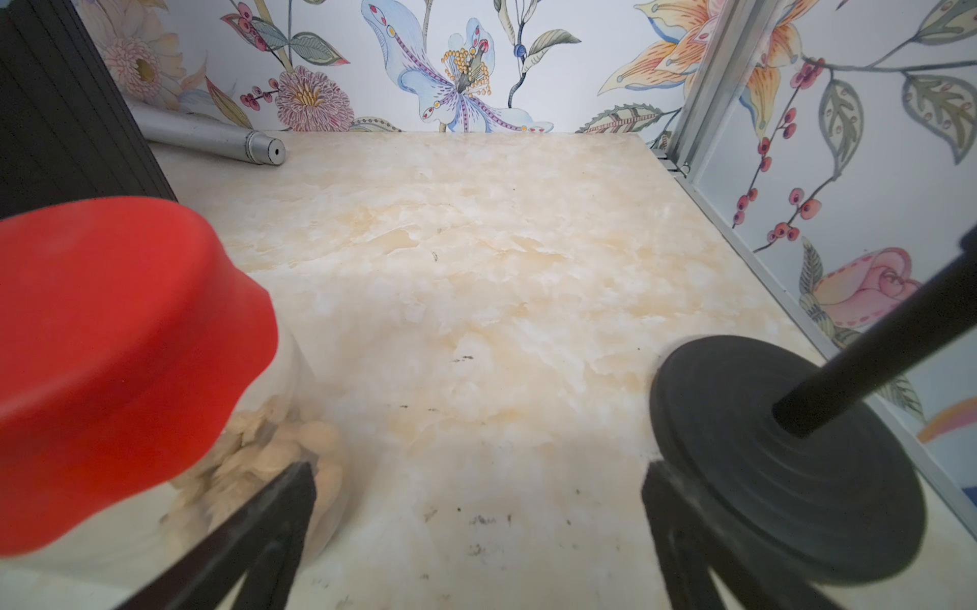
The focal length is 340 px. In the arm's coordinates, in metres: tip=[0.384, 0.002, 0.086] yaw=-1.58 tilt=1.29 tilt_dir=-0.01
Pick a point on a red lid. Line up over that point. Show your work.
Red lid: pixel (140, 331)
Spot straight below the gripper: (475, 556)
Gap right in the image ≈ -0.063 m
Gap up in the image ≈ 0.004 m
Image right, in the arm's axes = (cos(yaw), sin(yaw)) = (cos(-1.58), sin(-1.58)) = (-0.009, -1.000)
Image up, in the arm's axes = (-sin(yaw), cos(yaw)) = (1.000, -0.009)
Move = gap right × image right + gap up × image up = -0.063 × (-0.009, -1.000) + 0.004 × (1.000, -0.009) = (0.005, 0.063) m
Target = tip + move = (0.384, 0.002) + (0.005, 0.063) = (0.389, 0.065) m
Length of the move = √(0.005² + 0.063²) = 0.063 m
Already lined up (within 0.02 m)? 0.063 ≥ 0.02, so no
